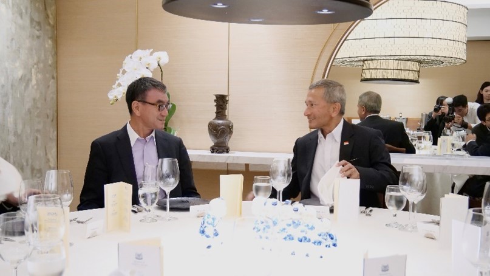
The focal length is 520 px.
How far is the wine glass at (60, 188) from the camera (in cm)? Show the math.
Endpoints: (63, 169), (64, 206)
True size ≈ 14.1 cm
Apparent size = √((64 - 63)² + (206 - 169)²) = 37 px
Depth = focal length · true size / apparent size = 520 · 14.1 / 37 = 198.2 cm
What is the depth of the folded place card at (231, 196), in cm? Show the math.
Endpoints: (231, 174), (231, 218)
True size ≈ 18.5 cm
Apparent size = 218 - 174 = 44 px
Depth = focal length · true size / apparent size = 520 · 18.5 / 44 = 218.6 cm
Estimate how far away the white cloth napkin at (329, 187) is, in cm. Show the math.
Endpoints: (335, 163), (323, 205)
True size ≈ 19.6 cm
Apparent size = √((335 - 323)² + (205 - 163)²) = 44 px
Depth = focal length · true size / apparent size = 520 · 19.6 / 44 = 231.6 cm
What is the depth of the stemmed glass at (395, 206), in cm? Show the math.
Endpoints: (395, 185), (395, 228)
True size ≈ 17.5 cm
Apparent size = 228 - 185 = 43 px
Depth = focal length · true size / apparent size = 520 · 17.5 / 43 = 211.6 cm
